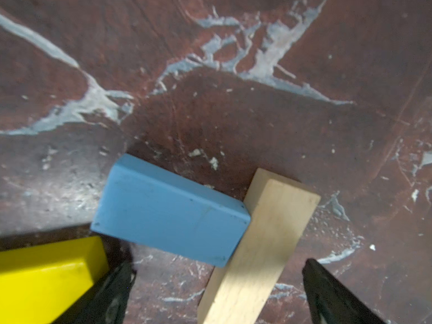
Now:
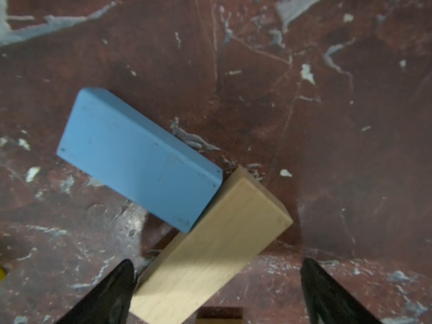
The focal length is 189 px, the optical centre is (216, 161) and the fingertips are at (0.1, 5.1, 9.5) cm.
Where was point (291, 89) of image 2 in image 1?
[403, 200]
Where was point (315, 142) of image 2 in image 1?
[396, 234]
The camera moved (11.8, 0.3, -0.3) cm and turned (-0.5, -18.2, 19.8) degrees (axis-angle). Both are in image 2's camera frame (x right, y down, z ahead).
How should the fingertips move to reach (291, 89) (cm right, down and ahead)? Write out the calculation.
Same point in image 1: (403, 200)
Lens distortion: small
Without the rotation = (403, 200) rotated by (0.5, 18.2, -19.8) degrees = (589, 103)
Parallax in x = 589 − 291 = 298 px
Pixels from centre = 589 − 216 = 373 px
Depth = (focal length × move right − pixels from centre × move ahead) / parallax = (189 × 11.8 − 373 × (-0.3)) / 298 = (2230.2 − (-111.9)) / 298 = 2342.1 / 298 = 7.9 cm
Right of the camera ≈ 3.1 cm
Down from the camera ≈ -2.8 cm
From the fingertips = (right, down, depth) − fingertips = (3.1, -2.8, 7.9) − (0.1, 5.1, 9.5) = (3.0, -7.9, -1.6) cm
Between the fingers? no
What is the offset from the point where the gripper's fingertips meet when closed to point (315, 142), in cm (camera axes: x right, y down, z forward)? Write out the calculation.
Same point in image 1: (396, 234)
Lens distortion: small
Without the rotation = (396, 234) rotated by (0.5, 18.2, -19.8) degrees = (595, 157)
Parallax in x = 595 − 315 = 280 px
Pixels from centre = 595 − 216 = 379 px
Depth = (focal length × move right − pixels from centre × move ahead) / parallax = (189 × 11.8 − 379 × (-0.3)) / 280 = (2230.2 − (-113.7)) / 280 = 2343.9 / 280 = 8.4 cm
Right of the camera = (x − centre x) × depth / focal length = (315 − 216) × 8.4 / 189 = 4.4 cm
Down from the camera = (y − centre y) × depth / focal length = (142 − 161) × 8.4 / 189 = -0.8 cm
From the fingertips = (right, down, depth) − fingertips = (4.4, -0.8, 8.4) − (0.1, 5.1, 9.5) = (4.3, -5.9, -1.1) cm
Between the fingers? no
